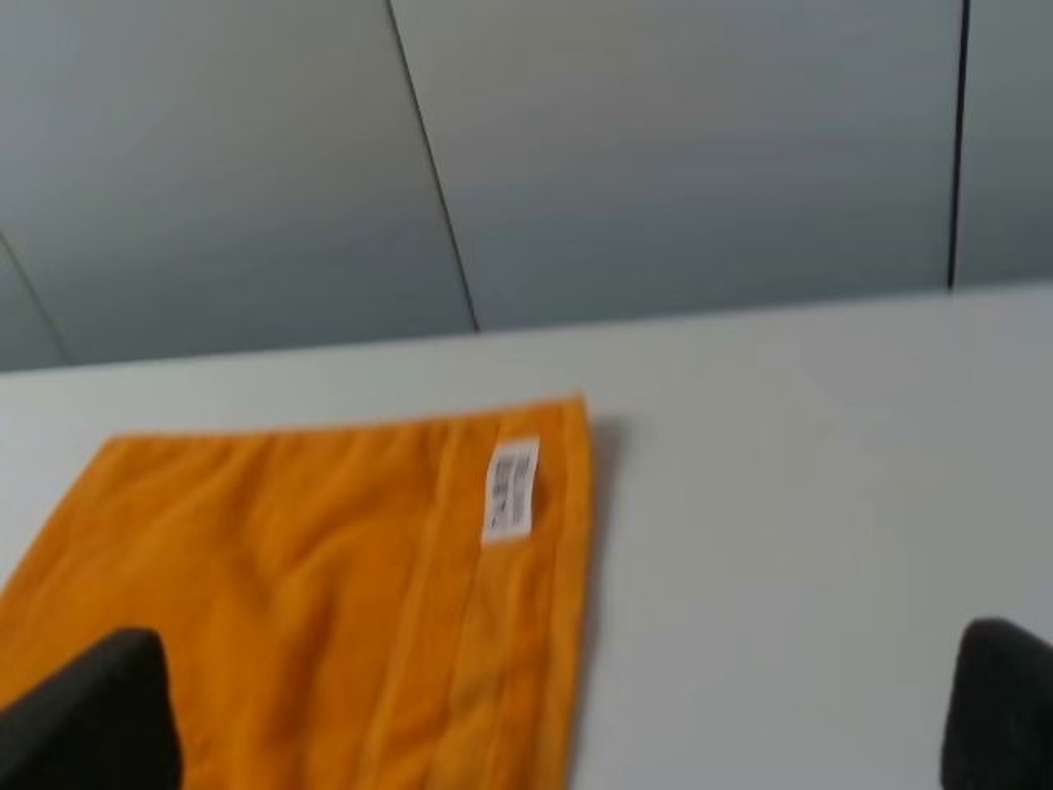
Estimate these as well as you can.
Can you estimate how wide the label at (514,464) actually is? Reply in plain English.
=> The width across the label at (514,464) works out to 2.6 centimeters.
Identify whichever of the label at (514,464) and the towel at (356,645) lies farther from the camera. Reply in plain English.
=> Given the label at (514,464) and the towel at (356,645), the farther one from the lens is the label.
